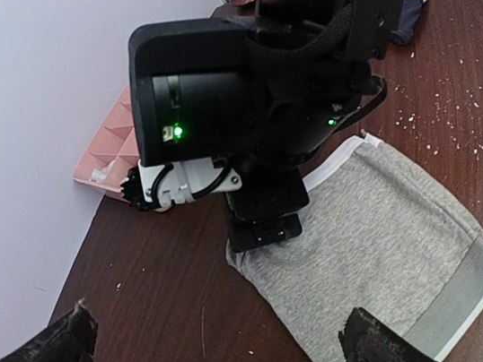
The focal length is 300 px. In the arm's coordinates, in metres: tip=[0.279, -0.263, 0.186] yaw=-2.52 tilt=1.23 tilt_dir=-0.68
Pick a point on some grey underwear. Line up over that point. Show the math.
Grey underwear: at (386, 246)
Spot straight below the gripper: (344, 354)
Error right in the picture ≈ 0.054 m
Error up in the picture ≈ 0.081 m
Picture right, in the arm's axes = (cos(yaw), sin(yaw)) = (cos(-2.52), sin(-2.52)) = (-0.813, -0.582)
Picture up, in the arm's axes = (-sin(yaw), cos(yaw)) = (0.582, -0.813)
Move = error right · picture right + error up · picture up = 0.054 · (-0.813, -0.582) + 0.081 · (0.582, -0.813) = (0.003, -0.097) m
New position = tip + move = (0.279, -0.263) + (0.003, -0.097) = (0.282, -0.360) m
Distance to move = √(0.003² + (-0.097)²) = 0.097 m
Already lined up (within 0.02 m)? 0.097 ≥ 0.02, so no
